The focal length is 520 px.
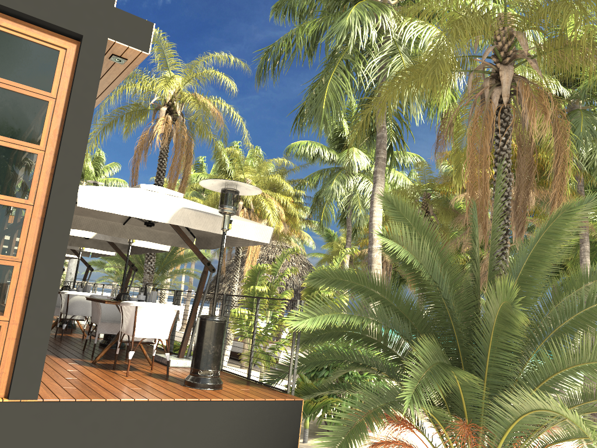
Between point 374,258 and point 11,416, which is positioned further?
point 374,258

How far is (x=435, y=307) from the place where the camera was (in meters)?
7.11

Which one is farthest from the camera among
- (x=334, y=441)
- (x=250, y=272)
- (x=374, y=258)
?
(x=250, y=272)

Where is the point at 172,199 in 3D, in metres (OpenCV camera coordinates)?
(-1.53, -0.17, 6.31)

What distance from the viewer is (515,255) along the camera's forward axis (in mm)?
7366

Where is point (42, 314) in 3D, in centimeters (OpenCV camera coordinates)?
(-197, 77, 398)

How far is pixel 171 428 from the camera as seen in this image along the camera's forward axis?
449cm

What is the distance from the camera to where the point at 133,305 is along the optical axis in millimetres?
5572

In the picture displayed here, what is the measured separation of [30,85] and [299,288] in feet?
68.3

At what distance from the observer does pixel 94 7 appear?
4413 mm

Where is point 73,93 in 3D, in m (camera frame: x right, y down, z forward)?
(-1.85, -0.99, 4.25)

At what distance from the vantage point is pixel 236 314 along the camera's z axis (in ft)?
46.1

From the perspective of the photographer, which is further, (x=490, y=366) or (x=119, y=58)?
(x=490, y=366)

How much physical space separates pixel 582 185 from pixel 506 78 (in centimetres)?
1355

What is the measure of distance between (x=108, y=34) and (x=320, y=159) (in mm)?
28369

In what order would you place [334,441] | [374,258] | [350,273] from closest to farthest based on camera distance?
1. [334,441]
2. [350,273]
3. [374,258]

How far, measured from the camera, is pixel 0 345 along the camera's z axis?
3869 mm

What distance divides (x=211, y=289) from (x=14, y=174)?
2191 centimetres

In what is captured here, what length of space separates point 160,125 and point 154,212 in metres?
14.9

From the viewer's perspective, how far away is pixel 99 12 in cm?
443

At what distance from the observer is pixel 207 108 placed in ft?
63.0

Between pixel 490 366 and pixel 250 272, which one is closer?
pixel 490 366

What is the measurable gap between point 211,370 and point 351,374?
6909 millimetres
